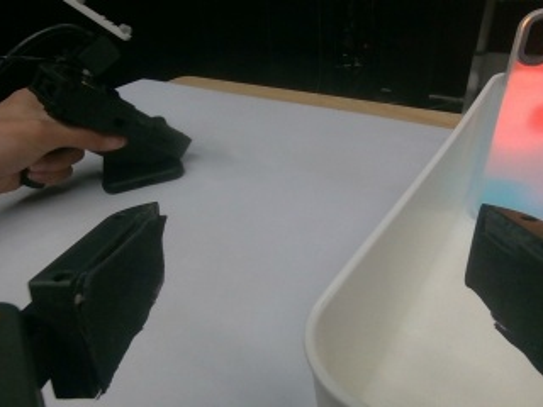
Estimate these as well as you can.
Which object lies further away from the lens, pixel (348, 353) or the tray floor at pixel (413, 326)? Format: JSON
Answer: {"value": "tray floor at pixel (413, 326)"}
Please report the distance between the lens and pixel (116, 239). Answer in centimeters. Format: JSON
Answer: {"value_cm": 7.5}
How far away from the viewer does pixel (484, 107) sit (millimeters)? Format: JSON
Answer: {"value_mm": 239}
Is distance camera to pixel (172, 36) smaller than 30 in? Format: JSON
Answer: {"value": false}
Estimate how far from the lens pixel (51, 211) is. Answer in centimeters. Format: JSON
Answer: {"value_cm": 33.7}
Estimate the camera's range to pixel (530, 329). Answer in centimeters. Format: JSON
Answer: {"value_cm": 7.5}
